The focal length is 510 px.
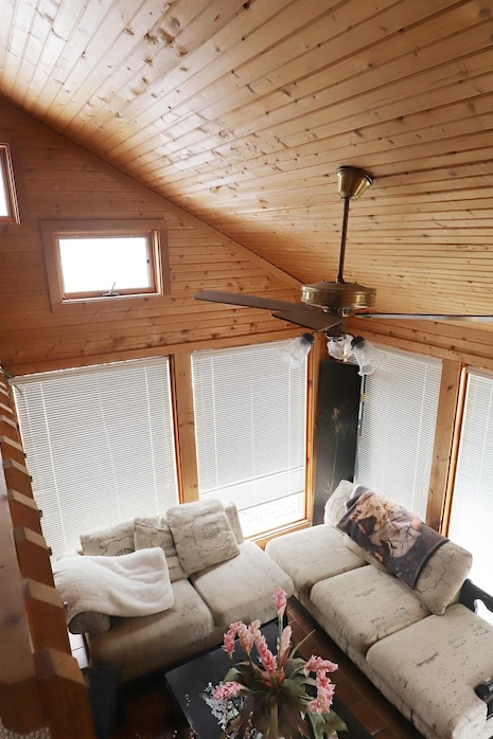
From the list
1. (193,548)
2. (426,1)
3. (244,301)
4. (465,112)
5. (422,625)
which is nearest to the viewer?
(426,1)

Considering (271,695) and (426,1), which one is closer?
(426,1)

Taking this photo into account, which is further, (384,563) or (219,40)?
(384,563)

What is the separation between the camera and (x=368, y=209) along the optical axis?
2646 mm

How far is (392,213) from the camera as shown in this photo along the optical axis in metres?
2.58

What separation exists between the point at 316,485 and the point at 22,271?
3.53 meters

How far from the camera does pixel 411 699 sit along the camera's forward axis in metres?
3.01

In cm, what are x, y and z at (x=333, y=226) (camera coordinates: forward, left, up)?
(315, -53, 88)

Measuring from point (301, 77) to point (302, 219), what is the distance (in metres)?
1.49

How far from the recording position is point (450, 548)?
3.73 m

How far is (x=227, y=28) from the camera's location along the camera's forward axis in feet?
5.47

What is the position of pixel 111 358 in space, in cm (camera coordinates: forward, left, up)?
(421, 111, 9)

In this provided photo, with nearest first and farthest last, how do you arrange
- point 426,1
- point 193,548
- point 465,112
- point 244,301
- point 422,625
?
point 426,1 < point 465,112 < point 244,301 < point 422,625 < point 193,548

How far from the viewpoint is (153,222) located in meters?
4.10

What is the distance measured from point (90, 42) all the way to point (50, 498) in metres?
3.39

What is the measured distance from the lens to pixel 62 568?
3.60 m

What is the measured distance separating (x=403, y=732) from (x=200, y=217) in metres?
4.05

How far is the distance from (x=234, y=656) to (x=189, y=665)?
1.04 feet

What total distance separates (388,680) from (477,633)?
74 centimetres

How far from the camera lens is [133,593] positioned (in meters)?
3.60

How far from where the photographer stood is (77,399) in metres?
4.19

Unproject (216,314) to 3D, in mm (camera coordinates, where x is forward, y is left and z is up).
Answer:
(4623, 269, 488)

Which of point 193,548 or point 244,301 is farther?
point 193,548
